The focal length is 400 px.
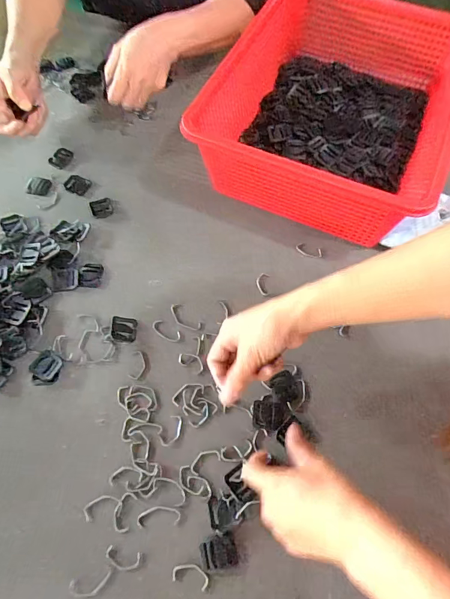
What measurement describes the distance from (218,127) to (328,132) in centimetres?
17.2

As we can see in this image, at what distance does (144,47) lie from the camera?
1.800ft

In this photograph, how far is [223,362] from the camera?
40.0 cm

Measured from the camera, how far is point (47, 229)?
1.782ft

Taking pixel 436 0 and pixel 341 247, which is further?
pixel 436 0

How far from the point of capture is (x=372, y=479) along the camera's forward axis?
1.361 feet

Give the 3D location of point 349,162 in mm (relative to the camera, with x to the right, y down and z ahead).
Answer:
(178, -197, 566)

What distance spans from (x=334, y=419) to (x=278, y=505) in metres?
0.148

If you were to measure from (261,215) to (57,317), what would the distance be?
30.8cm

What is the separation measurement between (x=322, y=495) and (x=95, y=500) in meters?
0.235

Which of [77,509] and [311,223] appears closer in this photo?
[77,509]

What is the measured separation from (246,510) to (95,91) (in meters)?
0.672

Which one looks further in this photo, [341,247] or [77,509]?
[341,247]

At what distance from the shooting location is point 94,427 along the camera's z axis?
0.436m

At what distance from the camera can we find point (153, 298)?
508 mm

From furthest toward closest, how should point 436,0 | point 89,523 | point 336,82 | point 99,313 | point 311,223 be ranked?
1. point 436,0
2. point 336,82
3. point 311,223
4. point 99,313
5. point 89,523

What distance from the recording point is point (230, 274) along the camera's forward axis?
0.529 meters

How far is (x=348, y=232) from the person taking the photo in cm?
52.8

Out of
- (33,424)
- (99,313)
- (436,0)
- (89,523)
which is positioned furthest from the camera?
(436,0)

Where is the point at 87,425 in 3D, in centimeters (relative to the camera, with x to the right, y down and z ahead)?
(-15.1, 13.9, 43.7)

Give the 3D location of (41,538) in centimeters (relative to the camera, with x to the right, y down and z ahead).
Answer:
(-18.1, 23.7, 39.2)

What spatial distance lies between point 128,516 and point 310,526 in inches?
7.57

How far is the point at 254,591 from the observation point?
0.372 metres
